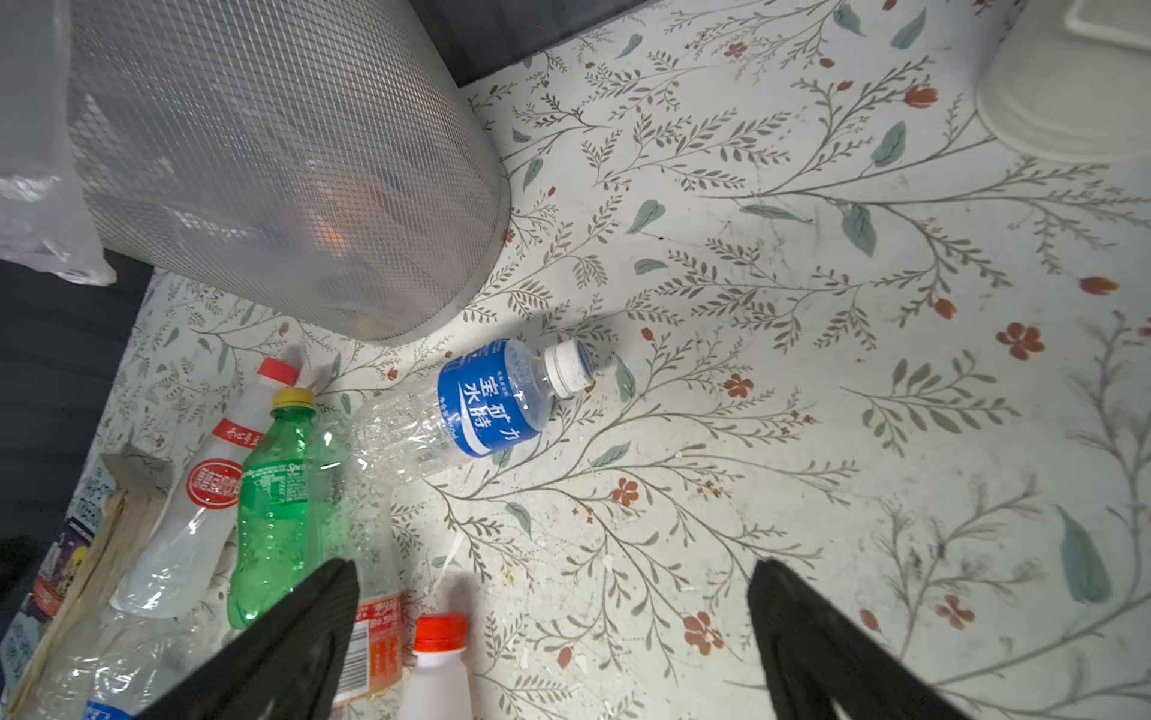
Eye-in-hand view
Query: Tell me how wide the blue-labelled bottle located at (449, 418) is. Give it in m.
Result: Approximately 0.060 meters
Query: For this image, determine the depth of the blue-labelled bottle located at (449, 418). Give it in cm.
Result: Approximately 24.1 centimeters
